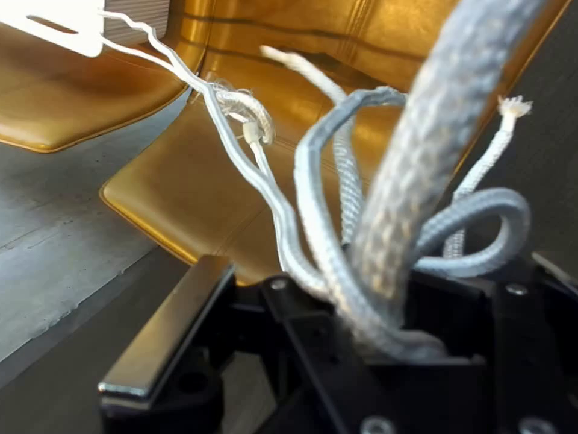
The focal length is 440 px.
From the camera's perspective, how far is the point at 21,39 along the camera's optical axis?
75.3cm

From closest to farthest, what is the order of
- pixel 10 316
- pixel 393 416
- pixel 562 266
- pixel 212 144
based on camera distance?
pixel 393 416 < pixel 562 266 < pixel 10 316 < pixel 212 144

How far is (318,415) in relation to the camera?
0.265 ft

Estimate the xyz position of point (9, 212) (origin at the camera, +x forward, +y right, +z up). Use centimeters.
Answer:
(70.3, -45.3, 0.7)

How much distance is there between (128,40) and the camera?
2.107ft

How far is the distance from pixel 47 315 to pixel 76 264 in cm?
10.0

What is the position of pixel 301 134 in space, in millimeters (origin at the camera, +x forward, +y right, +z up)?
(705, 19, 131)

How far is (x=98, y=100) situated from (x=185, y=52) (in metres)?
0.164

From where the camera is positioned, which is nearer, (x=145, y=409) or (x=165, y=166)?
(x=145, y=409)

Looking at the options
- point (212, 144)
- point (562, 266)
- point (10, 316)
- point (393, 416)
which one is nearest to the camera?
point (393, 416)

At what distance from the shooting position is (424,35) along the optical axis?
58.5 cm

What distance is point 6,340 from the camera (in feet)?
1.810

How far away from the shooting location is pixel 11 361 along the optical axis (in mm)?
534

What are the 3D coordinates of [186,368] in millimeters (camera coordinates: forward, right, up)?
(95, -22, -33)

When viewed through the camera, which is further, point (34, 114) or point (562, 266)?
point (34, 114)

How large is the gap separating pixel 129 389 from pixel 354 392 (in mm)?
43

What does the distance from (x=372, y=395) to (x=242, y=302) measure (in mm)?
58

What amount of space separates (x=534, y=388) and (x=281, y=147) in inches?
25.71

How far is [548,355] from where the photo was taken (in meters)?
0.089

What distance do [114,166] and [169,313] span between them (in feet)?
2.825

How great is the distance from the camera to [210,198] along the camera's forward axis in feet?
1.997

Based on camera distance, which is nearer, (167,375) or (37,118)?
(167,375)

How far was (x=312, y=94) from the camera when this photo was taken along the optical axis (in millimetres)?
675
